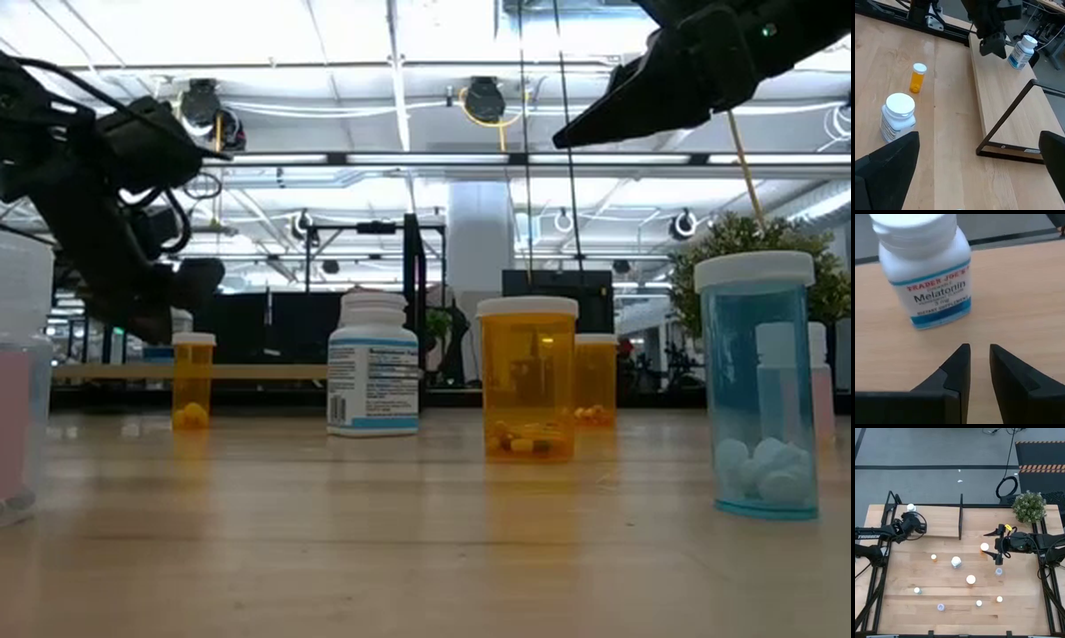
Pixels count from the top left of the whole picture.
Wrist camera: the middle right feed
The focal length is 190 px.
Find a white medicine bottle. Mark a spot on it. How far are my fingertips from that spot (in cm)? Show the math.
Where the fingertips would meet: at (977, 354), depth ≈ 11.0 cm
White medicine bottle: at (925, 269), depth ≈ 9.9 cm
Ahead = object depth − fingertip depth = 9.9 − 11.0 = -1.1 cm
Right of the fingertips ≈ -2.8 cm
Down from the fingertips ≈ -4.6 cm
Straight-line distance = √(ahead² + right² + down²) = √((-1.1)² + (-2.8)² + (-4.6)²) = 5.5 cm
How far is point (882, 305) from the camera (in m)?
0.157
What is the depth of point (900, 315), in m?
0.151
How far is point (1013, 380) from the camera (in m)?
0.066
